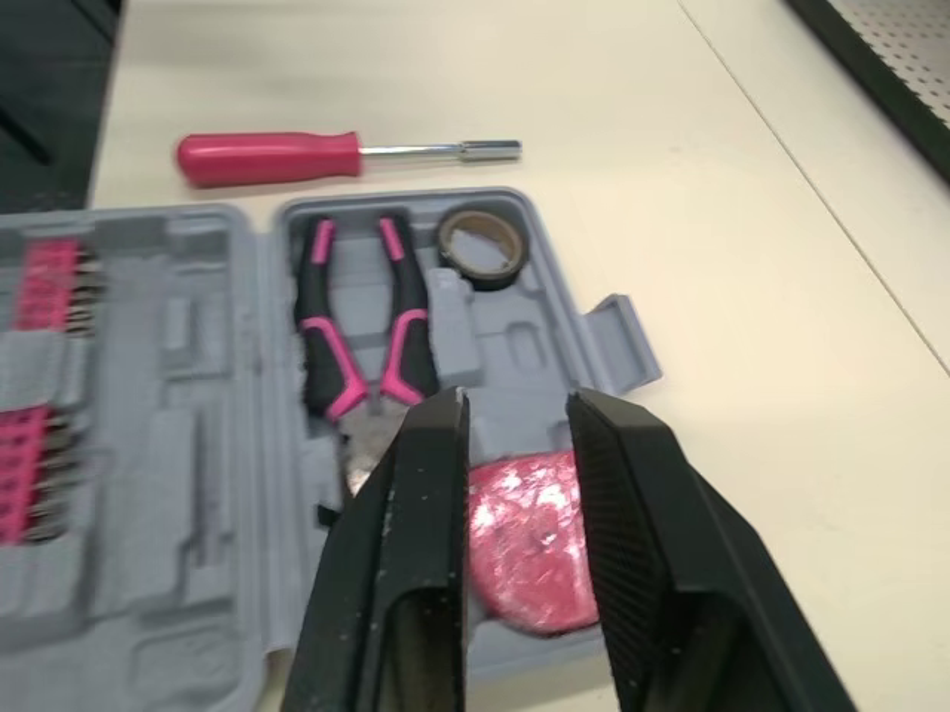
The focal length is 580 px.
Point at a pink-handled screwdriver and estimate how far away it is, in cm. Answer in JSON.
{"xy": [213, 159], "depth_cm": 27.4}
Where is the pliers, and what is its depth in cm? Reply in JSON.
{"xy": [334, 384], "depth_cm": 21.1}
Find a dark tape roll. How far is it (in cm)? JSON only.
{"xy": [480, 223], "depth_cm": 27.4}
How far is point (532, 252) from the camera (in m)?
0.262
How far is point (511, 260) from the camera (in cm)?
26.3
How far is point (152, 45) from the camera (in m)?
0.341
